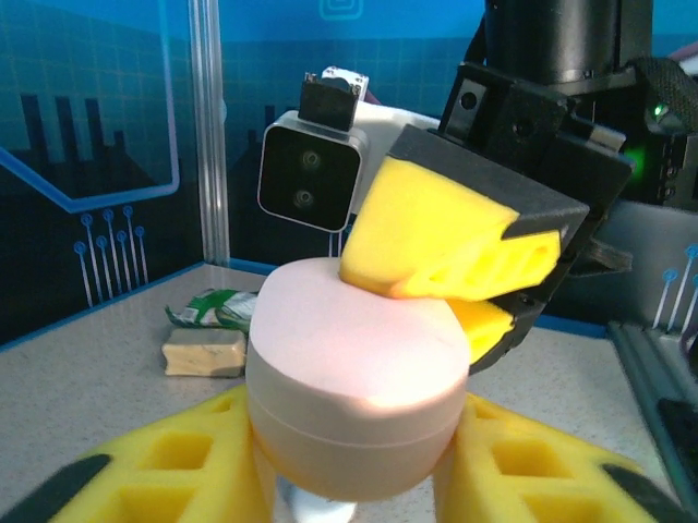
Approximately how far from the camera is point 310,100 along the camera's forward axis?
0.567 feet

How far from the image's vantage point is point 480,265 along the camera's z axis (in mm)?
97

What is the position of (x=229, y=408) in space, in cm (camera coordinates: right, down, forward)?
(-2.1, 2.6, 7.5)

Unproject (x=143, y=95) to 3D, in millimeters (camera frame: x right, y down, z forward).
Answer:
(-333, -269, 683)

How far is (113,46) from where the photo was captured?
62.2 centimetres

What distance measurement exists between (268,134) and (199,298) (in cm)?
41.8

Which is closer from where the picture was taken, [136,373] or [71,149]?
[136,373]

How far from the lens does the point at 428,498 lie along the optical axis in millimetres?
332

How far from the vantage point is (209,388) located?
0.46 meters

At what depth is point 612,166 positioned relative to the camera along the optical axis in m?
0.12

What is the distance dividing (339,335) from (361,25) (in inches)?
28.16

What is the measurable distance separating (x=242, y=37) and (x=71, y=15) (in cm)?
27.1

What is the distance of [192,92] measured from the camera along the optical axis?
77.6 centimetres

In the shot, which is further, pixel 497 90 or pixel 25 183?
pixel 25 183

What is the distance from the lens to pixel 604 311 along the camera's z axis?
658mm

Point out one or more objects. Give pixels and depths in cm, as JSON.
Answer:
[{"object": "case", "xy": [354, 376], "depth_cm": 6.2}]

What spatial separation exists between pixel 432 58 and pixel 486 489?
2.283 ft

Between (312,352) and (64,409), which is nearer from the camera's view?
(312,352)
